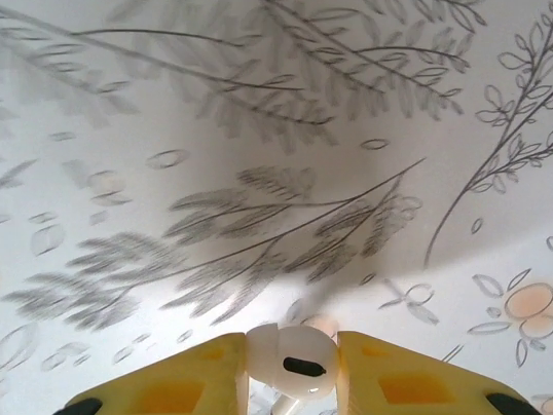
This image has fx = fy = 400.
how far away is the surface at x=27, y=50 from the camera in this shot
In mm, please. Just the number. Answer: 84
I want to know how far the white earbud @ x=294, y=357 is from the camera. In mm, please. Just the number. Answer: 85
What's the camera's distance to the surface at x=518, y=350 in mm? Just the number. Answer: 114
Estimate the distance between the camera and the surface at x=107, y=28. In mm, please. Just the number. Answer: 82
